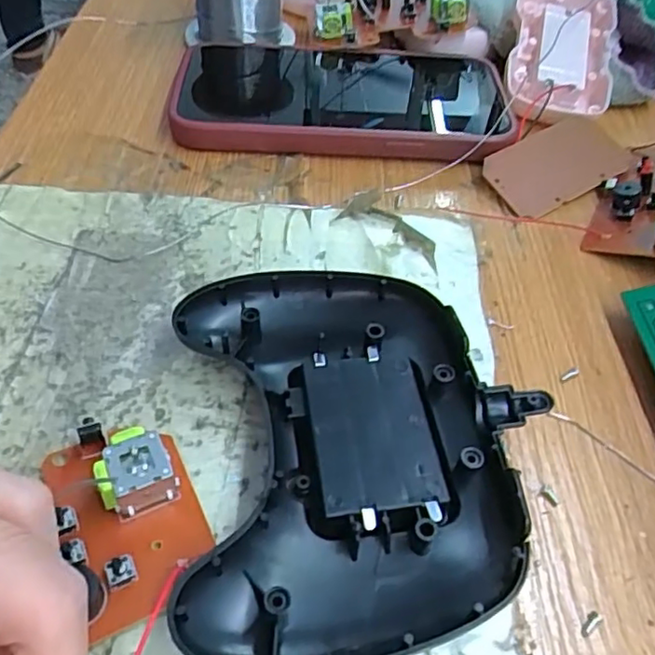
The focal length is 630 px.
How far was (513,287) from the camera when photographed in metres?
0.248

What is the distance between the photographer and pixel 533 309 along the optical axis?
0.241 metres

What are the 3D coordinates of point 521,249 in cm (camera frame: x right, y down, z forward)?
(8.2, -3.3, 26.4)

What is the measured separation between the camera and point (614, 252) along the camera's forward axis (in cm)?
26.1

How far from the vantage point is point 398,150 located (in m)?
0.292

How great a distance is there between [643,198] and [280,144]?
0.164 meters

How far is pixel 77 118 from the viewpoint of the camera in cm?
30.3

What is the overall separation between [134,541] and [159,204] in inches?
5.79

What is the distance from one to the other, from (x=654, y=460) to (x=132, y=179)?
9.23 inches

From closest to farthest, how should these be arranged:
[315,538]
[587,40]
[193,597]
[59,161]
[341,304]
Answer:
[193,597] → [315,538] → [341,304] → [59,161] → [587,40]

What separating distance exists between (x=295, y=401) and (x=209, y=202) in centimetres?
11.6

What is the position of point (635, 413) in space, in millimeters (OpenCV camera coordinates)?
(106, 29, 213)

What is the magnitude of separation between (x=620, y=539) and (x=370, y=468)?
0.255ft

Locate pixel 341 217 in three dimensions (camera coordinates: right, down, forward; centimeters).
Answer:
(0.6, -4.7, 26.6)

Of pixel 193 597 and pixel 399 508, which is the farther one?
pixel 399 508

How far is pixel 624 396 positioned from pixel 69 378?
189 mm

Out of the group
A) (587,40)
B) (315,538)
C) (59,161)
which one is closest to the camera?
(315,538)

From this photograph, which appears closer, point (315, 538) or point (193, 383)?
point (315, 538)

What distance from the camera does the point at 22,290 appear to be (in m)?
0.231

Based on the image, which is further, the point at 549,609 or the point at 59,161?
the point at 59,161

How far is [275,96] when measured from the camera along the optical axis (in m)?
0.385

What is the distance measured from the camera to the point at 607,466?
0.656 feet

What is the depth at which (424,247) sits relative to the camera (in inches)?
10.05
